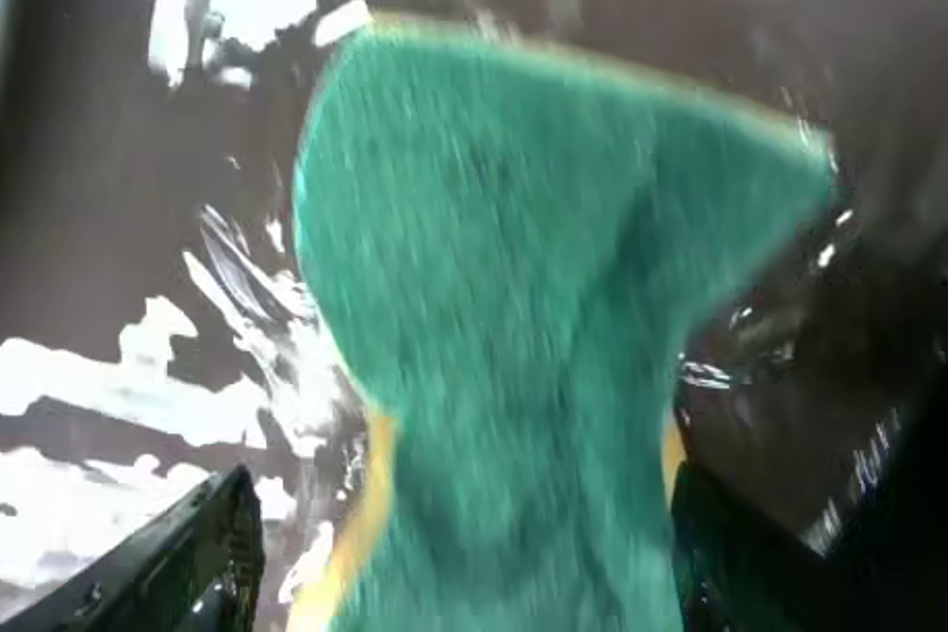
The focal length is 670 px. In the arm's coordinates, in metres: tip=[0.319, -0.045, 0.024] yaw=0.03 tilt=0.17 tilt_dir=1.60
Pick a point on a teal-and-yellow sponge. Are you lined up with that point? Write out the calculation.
Teal-and-yellow sponge: at (527, 281)
Spot straight below the gripper: (459, 499)
Offset right in the image: about 0.009 m
Offset up in the image: about 0.031 m
Image right, in the arm's axes = (cos(yaw), sin(yaw)) = (cos(0.03), sin(0.03)) = (1.000, 0.030)
Image up, in the arm's axes = (-sin(yaw), cos(yaw)) = (-0.030, 1.000)
Move = offset right * image right + offset up * image up = 0.009 * (1.000, 0.030) + 0.031 * (-0.030, 1.000) = (0.008, 0.031) m
Goal = tip + move = (0.319, -0.045) + (0.008, 0.031) = (0.327, -0.014) m
Distance to move = sqrt(0.008^2 + 0.031^2) = 0.032 m
Lined up (within 0.02 m)? 0.032 >= 0.02, so no
